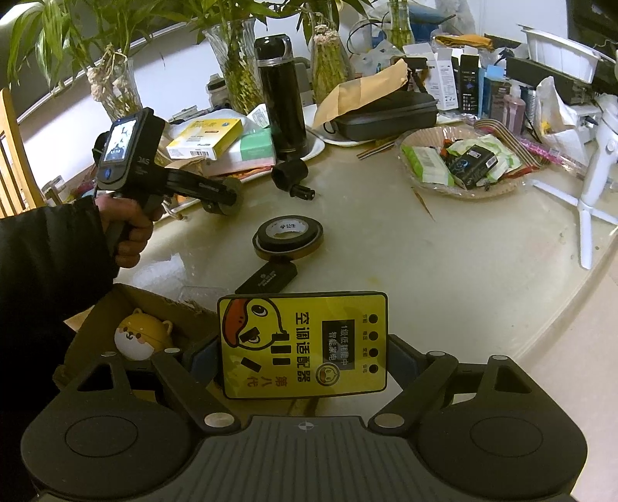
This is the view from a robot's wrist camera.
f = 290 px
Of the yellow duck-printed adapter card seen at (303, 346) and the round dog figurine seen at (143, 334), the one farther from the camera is the round dog figurine.
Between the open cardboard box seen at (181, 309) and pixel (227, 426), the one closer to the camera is pixel (227, 426).
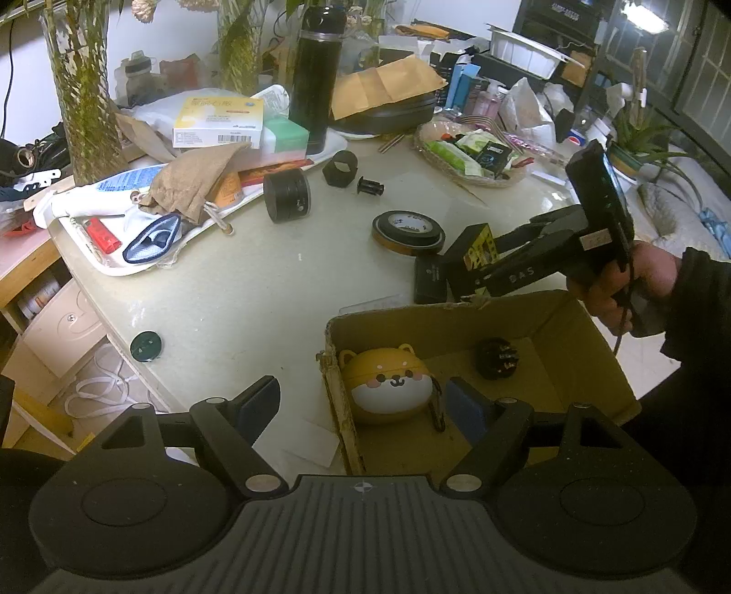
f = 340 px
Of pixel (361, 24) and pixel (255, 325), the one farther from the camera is pixel (361, 24).
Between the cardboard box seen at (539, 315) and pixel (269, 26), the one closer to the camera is the cardboard box seen at (539, 315).
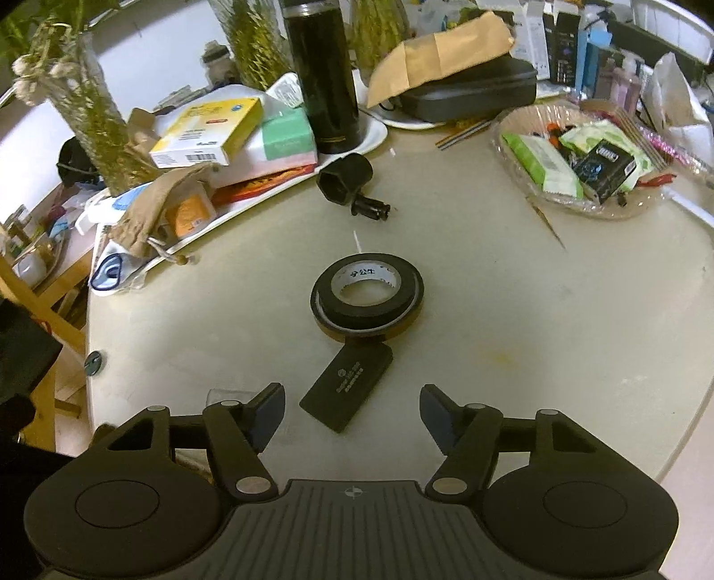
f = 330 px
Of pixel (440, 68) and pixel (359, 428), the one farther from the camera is pixel (440, 68).
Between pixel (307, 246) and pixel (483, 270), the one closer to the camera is pixel (483, 270).
